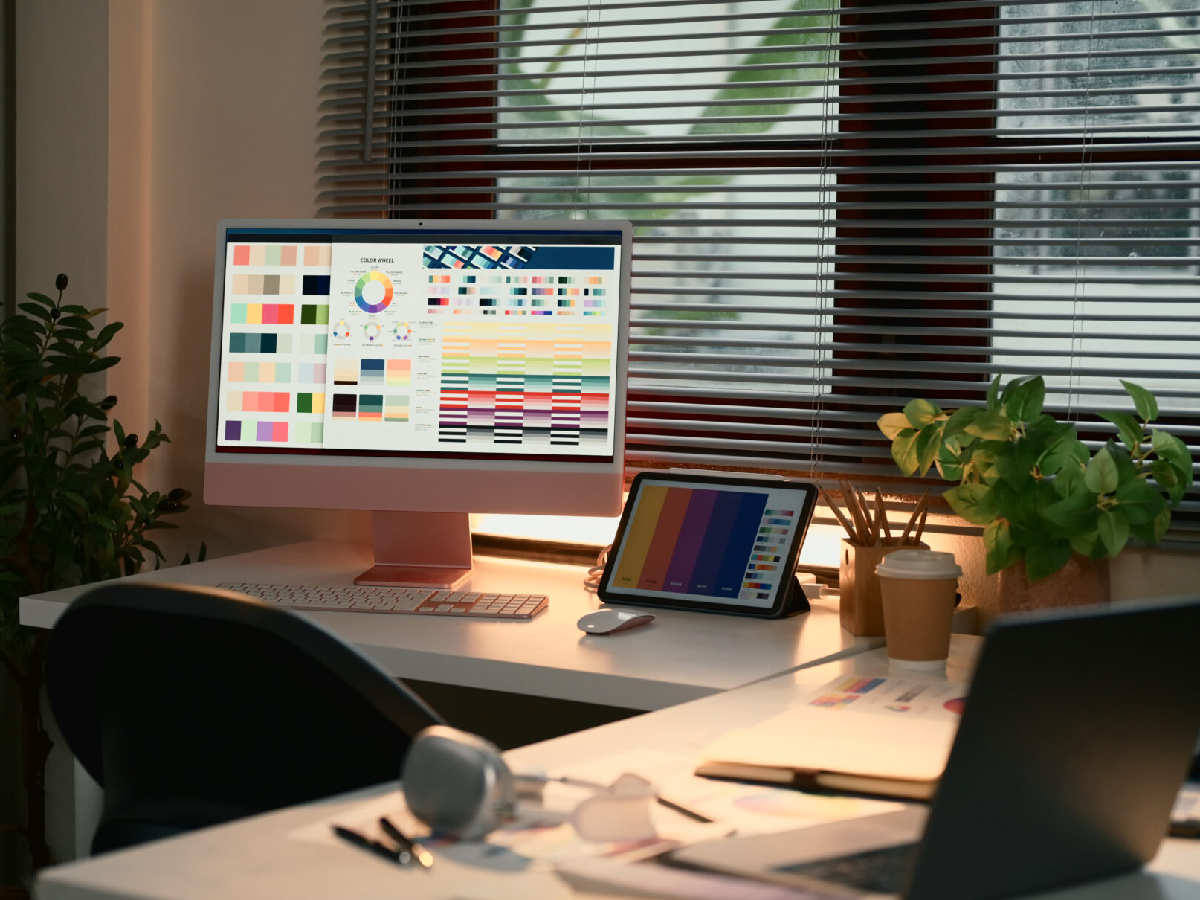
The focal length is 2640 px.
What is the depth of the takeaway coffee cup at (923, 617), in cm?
272.9
